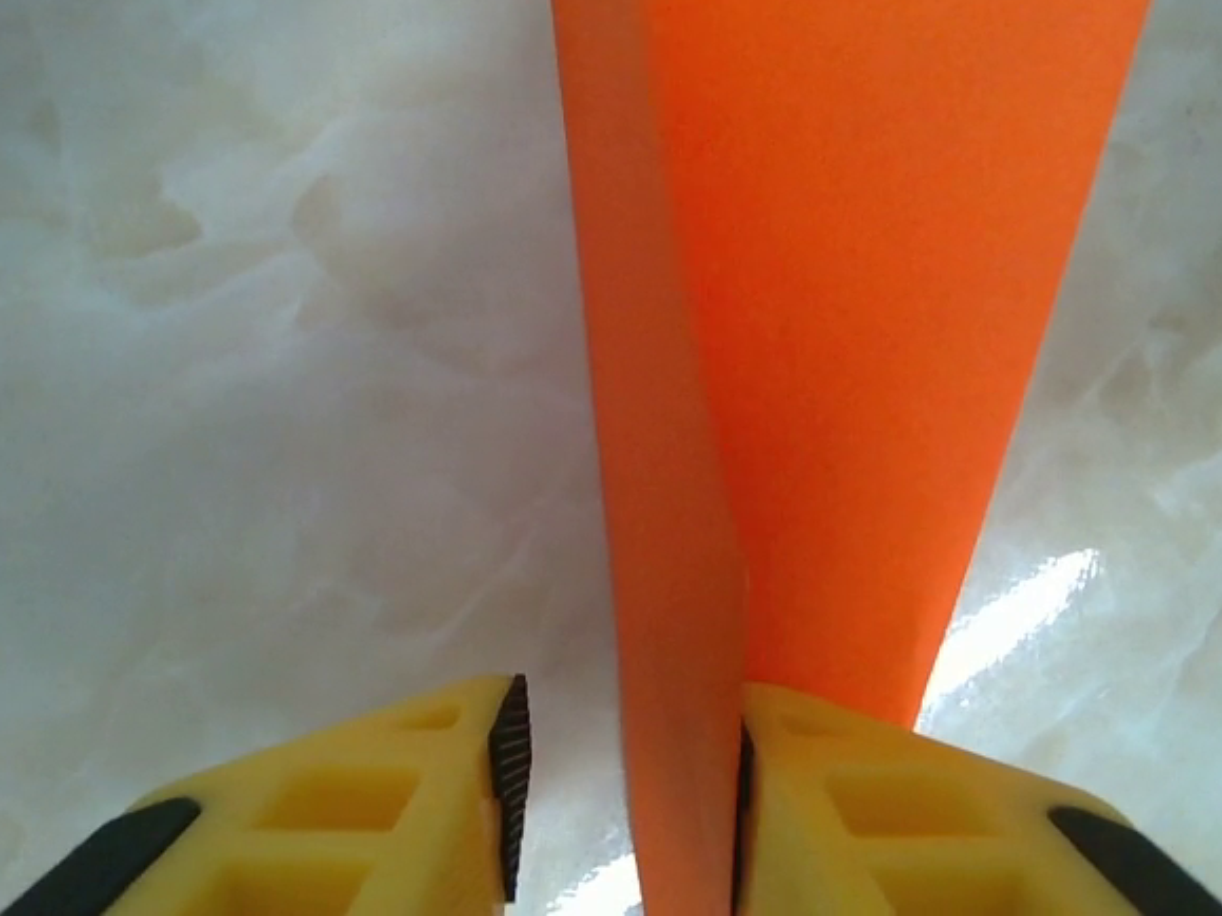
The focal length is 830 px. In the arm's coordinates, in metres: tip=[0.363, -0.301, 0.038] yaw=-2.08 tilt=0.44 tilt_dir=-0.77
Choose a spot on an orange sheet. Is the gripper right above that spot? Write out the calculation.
Orange sheet: at (838, 108)
Going straight down, the gripper lands at: (603, 656)
Gap right in the image ≈ 0.032 m
Gap up in the image ≈ 0.075 m
Image right, in the arm's axes = (cos(yaw), sin(yaw)) = (cos(-2.08), sin(-2.08)) = (-0.487, -0.873)
Image up, in the arm's axes = (-sin(yaw), cos(yaw)) = (0.873, -0.487)
Move = gap right × image right + gap up × image up = 0.032 × (-0.487, -0.873) + 0.075 × (0.873, -0.487) = (0.050, -0.064) m
New position = tip + move = (0.363, -0.301) + (0.050, -0.064) = (0.413, -0.365) m
Distance to move = √(0.050² + (-0.064)²) = 0.081 m
Lined up (within 0.02 m)? 0.081 ≥ 0.02, so no
